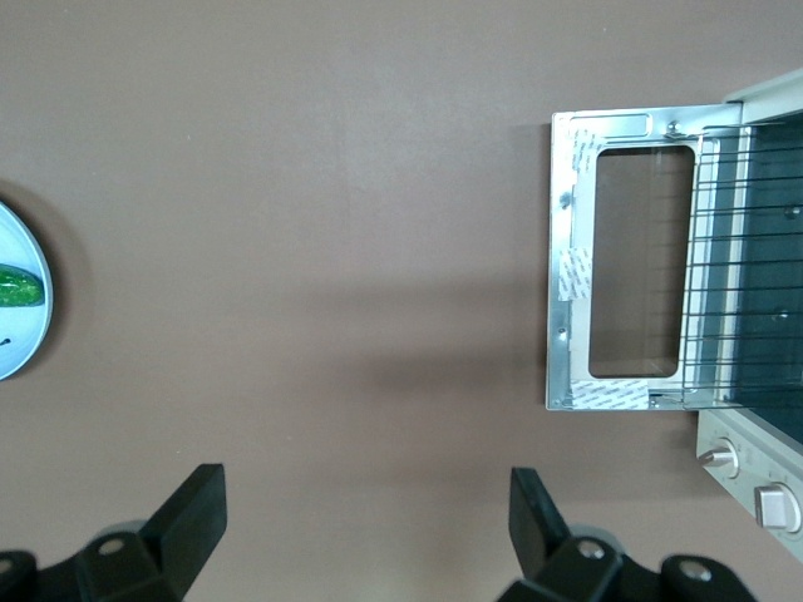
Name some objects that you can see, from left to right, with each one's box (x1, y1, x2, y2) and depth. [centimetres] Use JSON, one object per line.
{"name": "green vegetable", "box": [0, 265, 45, 307], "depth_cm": 49.3}
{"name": "light blue plate", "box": [0, 203, 53, 380], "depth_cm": 52.1}
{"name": "silver toaster oven", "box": [547, 70, 803, 561], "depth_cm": 48.9}

